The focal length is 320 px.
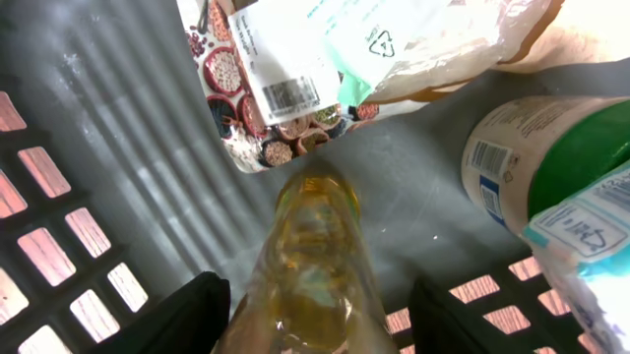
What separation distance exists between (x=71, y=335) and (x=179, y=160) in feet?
0.301

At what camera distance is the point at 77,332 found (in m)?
0.137

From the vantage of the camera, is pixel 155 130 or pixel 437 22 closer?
pixel 437 22

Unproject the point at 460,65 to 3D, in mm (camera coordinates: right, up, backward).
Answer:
(61, 48, -135)

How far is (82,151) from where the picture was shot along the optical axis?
17.1 cm

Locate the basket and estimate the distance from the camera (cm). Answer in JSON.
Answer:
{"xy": [59, 198], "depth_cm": 15.3}

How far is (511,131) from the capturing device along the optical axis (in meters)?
0.133

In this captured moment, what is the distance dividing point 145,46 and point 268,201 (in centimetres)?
10.2

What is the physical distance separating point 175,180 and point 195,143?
2.5 cm

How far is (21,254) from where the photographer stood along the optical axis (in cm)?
13.1

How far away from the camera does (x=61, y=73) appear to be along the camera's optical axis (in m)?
0.164

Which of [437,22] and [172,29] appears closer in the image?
[437,22]

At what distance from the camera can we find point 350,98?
13.1 cm

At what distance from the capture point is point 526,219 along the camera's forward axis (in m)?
0.116

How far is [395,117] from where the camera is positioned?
16.7 centimetres

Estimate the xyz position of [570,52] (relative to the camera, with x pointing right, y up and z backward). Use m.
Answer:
(0.114, 0.056, -0.141)

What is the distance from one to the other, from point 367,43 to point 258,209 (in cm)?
11.0

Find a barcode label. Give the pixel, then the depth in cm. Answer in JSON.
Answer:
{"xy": [286, 93], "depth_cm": 13.9}

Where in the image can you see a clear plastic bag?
(443, 40)
